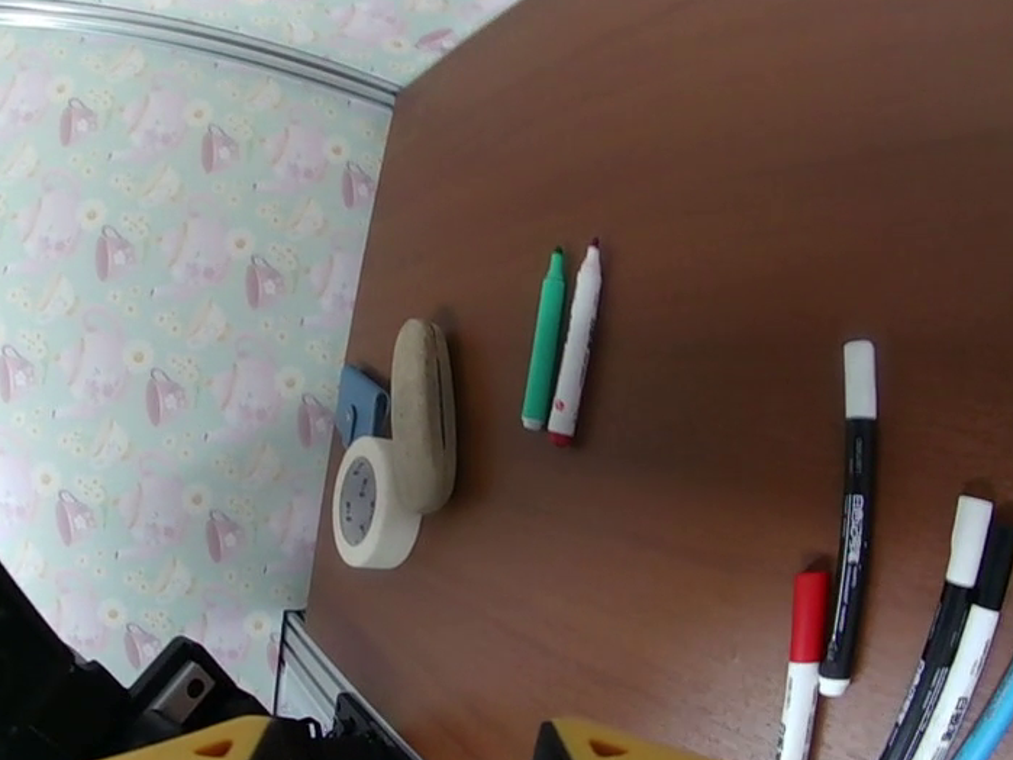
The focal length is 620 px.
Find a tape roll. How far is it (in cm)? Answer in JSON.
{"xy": [371, 502], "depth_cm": 54.0}
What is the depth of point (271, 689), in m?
0.78
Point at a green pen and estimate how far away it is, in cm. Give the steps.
Pixel: (544, 338)
Endpoints: (533, 430), (562, 251)
Apparent size = sqrt((562 - 533)^2 + (430 - 251)^2) = 181 px
True size ≈ 12.1 cm
Distance from the camera = focal length * true size / apparent size = 620 * 12.1 / 181 = 41.4 cm
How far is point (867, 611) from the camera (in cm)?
19.1
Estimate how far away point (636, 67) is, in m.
0.35
